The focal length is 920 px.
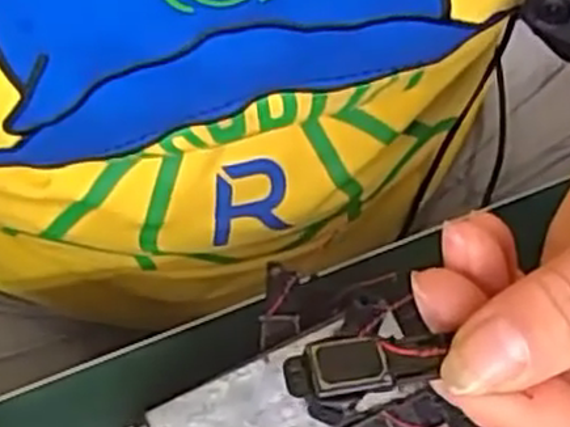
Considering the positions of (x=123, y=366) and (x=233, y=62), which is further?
(x=123, y=366)

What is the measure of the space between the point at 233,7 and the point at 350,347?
11.3 centimetres

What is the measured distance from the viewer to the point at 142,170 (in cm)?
34.3

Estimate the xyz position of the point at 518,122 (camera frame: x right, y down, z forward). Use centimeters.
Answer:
(13.3, -5.2, 52.9)

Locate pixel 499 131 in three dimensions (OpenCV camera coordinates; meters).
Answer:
(0.119, -0.045, 0.514)

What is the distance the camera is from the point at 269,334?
0.286m

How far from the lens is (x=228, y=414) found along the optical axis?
10.61 inches

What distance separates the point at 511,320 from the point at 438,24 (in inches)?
4.48

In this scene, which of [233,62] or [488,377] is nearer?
[488,377]

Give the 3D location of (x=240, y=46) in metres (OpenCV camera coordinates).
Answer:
(-0.013, -0.049, 0.273)

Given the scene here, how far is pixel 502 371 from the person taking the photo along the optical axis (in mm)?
193

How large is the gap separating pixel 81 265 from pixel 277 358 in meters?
0.181

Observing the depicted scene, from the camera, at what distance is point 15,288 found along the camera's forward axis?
47.5cm

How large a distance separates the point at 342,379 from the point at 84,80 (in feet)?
0.420

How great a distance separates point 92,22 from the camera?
26.0 centimetres

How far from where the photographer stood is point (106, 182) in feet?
1.131

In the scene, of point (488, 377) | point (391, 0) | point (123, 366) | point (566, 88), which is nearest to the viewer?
point (488, 377)

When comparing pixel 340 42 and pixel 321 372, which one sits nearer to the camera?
pixel 321 372

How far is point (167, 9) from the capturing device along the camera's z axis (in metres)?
0.262

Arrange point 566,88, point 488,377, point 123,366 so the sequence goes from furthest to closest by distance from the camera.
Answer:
point 566,88 > point 123,366 > point 488,377

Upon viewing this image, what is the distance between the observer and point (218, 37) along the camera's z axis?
0.886 ft

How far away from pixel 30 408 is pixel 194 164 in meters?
0.105
